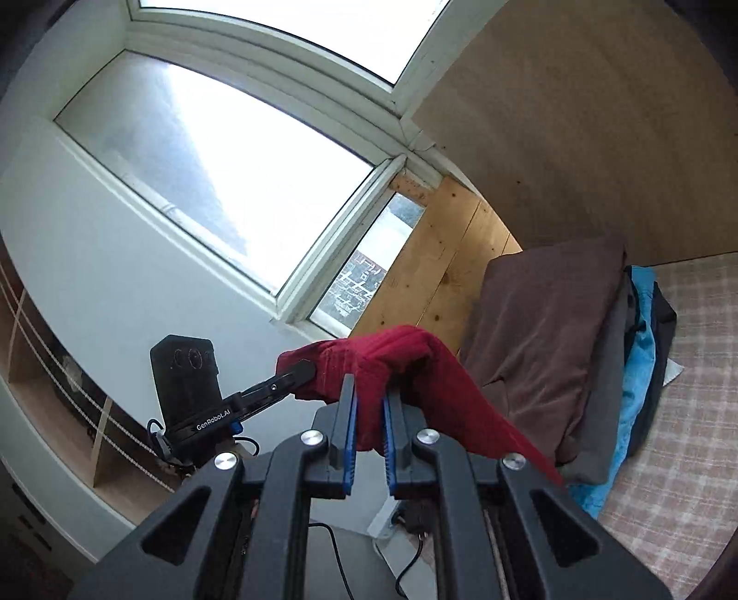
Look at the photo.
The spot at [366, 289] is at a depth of 52.9 cm.
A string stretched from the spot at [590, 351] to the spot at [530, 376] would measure 6.6 cm.
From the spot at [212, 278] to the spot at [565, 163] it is 56.1 cm.
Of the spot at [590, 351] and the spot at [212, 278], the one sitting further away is the spot at [212, 278].
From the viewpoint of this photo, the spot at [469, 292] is 50.7 cm away.
